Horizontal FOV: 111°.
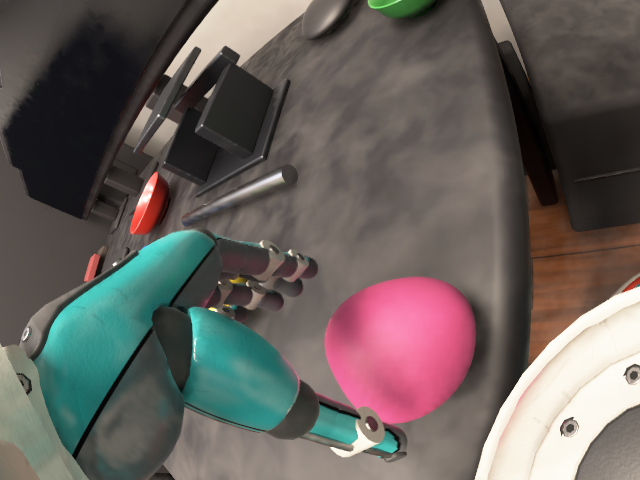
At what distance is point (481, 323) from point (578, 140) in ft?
1.560

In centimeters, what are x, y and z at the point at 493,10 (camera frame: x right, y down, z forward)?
(52.1, -68.9, 73.1)

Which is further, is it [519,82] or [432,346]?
[519,82]

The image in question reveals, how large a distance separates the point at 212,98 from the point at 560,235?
863 millimetres

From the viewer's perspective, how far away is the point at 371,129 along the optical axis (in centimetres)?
22.9

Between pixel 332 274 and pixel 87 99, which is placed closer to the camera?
pixel 332 274

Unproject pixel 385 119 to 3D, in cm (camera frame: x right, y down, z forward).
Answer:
(4.7, -8.6, 22.2)

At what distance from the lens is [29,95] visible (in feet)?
1.447

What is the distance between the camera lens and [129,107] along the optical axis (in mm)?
492

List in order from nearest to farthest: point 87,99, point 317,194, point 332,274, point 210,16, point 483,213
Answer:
point 483,213, point 332,274, point 317,194, point 87,99, point 210,16

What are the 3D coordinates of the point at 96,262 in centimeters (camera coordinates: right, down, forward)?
(-92.5, 9.3, 115.5)

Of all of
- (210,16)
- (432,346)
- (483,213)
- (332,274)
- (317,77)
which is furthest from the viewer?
(210,16)

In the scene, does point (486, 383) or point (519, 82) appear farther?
point (519, 82)

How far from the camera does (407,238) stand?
0.574 ft

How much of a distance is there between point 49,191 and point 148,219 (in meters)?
0.892

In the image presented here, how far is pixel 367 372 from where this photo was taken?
10.1 cm

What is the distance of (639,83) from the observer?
0.273 meters

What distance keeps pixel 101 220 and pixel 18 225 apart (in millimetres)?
453

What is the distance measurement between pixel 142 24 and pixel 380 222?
0.386 meters

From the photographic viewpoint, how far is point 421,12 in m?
0.232

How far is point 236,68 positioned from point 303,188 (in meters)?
0.191

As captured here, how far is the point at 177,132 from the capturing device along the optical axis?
15.94 inches

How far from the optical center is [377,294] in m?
0.112
